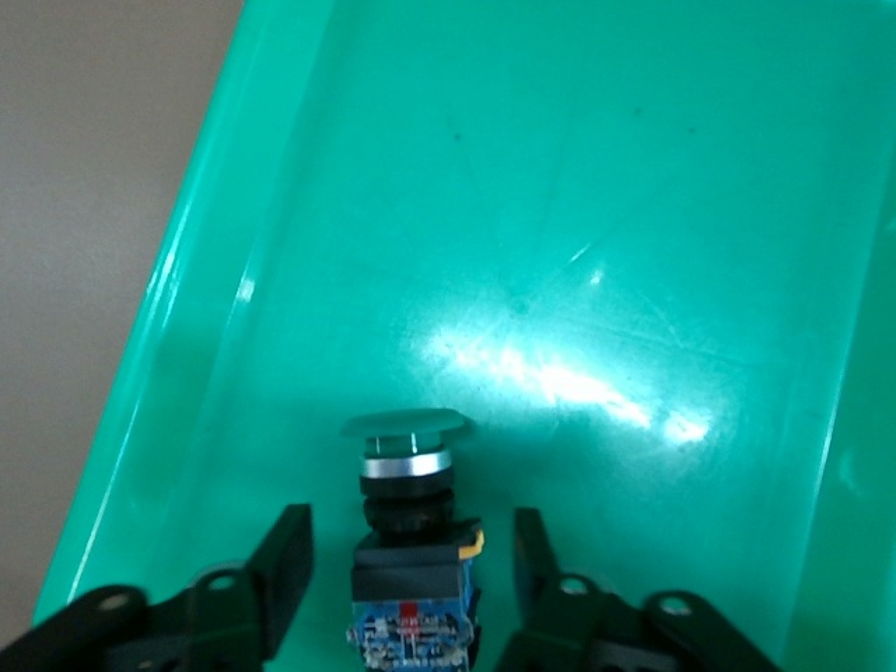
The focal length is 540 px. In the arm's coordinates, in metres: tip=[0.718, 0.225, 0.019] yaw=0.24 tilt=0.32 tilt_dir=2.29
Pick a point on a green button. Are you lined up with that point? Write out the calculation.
Green button: at (410, 525)
Spot straight below the gripper: (415, 535)
Gap right in the picture: about -0.001 m
Gap up in the picture: about 0.004 m
Picture right, in the arm's axes = (cos(yaw), sin(yaw)) = (cos(0.24), sin(0.24)) = (0.971, 0.238)
Picture up, in the arm's axes = (-sin(yaw), cos(yaw)) = (-0.238, 0.971)
Move = gap right * picture right + gap up * picture up = -0.001 * (0.971, 0.238) + 0.004 * (-0.238, 0.971) = (-0.002, 0.004) m
Target = tip + move = (0.718, 0.225) + (-0.002, 0.004) = (0.716, 0.229) m
Length of the move = sqrt((-0.002)^2 + 0.004^2) = 0.004 m
Lined up (within 0.02 m)? 0.004 < 0.02, so yes
